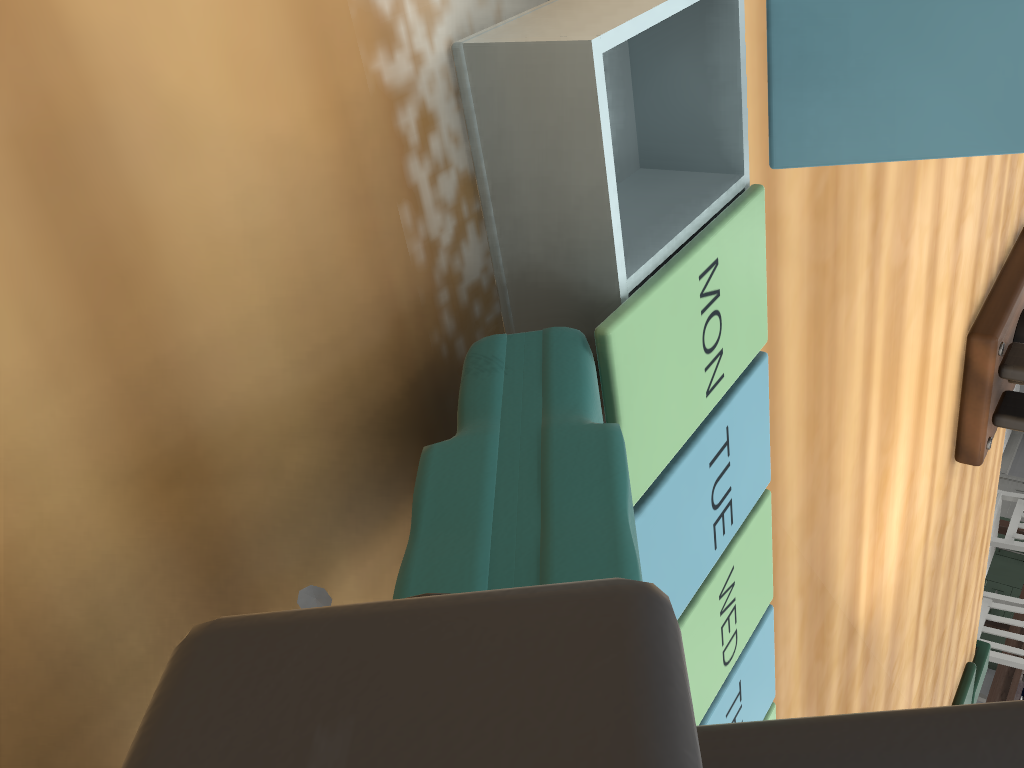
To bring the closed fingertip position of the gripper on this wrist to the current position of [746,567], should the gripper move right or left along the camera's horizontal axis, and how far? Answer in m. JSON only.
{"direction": "right", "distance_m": 0.050}

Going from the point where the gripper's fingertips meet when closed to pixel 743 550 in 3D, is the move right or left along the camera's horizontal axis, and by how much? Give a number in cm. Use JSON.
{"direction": "right", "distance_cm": 4.9}

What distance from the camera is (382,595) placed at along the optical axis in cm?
15.6

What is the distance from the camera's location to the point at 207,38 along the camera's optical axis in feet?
0.359

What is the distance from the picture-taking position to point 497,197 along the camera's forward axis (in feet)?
0.504

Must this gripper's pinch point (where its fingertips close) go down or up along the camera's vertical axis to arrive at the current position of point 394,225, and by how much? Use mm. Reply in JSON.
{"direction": "up", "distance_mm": 27}

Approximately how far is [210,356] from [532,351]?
0.049 meters

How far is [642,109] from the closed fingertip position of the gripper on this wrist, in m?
0.068

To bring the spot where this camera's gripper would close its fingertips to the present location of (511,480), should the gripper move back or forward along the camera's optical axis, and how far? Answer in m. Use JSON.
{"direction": "back", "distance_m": 0.041}

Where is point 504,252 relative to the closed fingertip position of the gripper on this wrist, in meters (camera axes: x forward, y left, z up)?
(0.001, 0.006, 0.025)

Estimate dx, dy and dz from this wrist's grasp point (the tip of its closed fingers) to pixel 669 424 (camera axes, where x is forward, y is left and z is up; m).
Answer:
(0.008, -0.024, -0.004)

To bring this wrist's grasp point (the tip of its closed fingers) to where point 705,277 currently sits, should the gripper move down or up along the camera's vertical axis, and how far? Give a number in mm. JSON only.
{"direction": "up", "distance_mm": 22}

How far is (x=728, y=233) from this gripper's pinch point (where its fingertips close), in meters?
0.049

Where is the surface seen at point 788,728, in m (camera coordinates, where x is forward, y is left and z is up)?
(0.069, -0.021, -0.026)

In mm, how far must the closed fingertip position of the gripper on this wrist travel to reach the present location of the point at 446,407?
16

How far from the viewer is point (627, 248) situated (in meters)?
0.160

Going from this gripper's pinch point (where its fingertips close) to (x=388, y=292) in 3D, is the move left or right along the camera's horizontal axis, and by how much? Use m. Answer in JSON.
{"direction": "left", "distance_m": 0.024}

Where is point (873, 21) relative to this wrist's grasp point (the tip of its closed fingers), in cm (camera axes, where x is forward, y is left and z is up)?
(0.3, -5.9, 6.6)

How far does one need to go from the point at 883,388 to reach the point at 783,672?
0.449 feet

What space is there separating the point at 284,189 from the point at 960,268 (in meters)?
0.482
